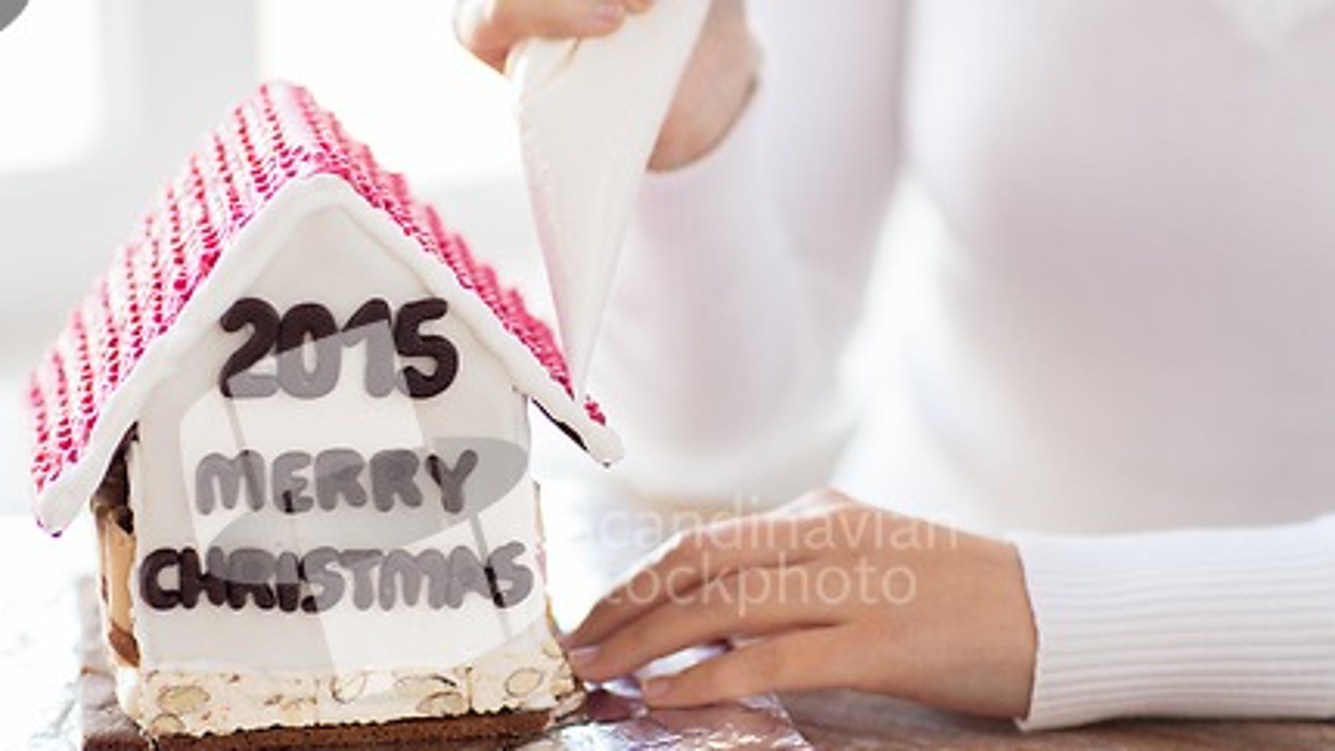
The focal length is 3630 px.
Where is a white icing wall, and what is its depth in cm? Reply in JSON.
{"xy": [330, 426], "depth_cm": 116.4}
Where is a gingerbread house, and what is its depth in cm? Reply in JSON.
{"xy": [308, 451], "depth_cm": 116.6}
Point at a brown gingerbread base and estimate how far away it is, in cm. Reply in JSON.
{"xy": [277, 740], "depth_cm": 118.9}
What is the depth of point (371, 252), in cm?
114.0
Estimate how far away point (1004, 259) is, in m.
1.518
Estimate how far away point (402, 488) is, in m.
1.176
